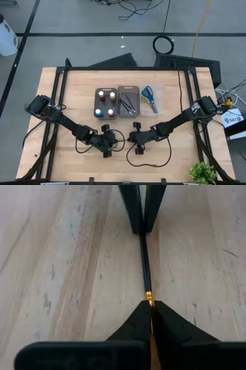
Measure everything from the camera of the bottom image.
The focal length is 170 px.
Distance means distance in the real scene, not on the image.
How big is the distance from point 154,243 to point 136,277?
0.096 feet

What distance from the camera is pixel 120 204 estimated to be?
13.7cm

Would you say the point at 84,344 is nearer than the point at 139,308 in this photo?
Yes

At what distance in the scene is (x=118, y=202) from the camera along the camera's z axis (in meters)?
0.138

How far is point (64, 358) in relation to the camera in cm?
3.6

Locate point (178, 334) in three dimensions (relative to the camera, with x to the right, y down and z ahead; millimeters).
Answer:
(21, 22, 61)

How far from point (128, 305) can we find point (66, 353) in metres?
0.073

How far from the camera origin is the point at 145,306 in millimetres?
92

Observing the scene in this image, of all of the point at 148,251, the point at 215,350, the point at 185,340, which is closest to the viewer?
the point at 215,350

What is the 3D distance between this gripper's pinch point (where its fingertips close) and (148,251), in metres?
0.039

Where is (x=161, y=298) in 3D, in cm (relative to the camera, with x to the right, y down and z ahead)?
(2.5, 1.4, 10.7)

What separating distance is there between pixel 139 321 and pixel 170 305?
0.129ft

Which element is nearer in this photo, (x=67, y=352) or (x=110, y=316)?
(x=67, y=352)

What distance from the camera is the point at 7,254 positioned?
125 millimetres

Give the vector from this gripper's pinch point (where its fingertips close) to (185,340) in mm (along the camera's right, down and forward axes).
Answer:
(3, 3, -52)

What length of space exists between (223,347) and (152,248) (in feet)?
0.310

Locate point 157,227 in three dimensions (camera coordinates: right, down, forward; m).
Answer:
(0.026, -0.038, 0.125)

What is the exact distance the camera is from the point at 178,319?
0.074m

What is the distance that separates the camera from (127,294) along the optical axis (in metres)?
0.110

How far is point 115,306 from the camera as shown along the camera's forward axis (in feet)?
0.352

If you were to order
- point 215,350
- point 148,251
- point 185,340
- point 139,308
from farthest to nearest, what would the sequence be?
1. point 148,251
2. point 139,308
3. point 185,340
4. point 215,350

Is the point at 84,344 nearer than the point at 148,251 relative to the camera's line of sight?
Yes

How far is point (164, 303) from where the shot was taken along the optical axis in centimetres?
10.5

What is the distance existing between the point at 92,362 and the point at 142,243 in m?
0.098
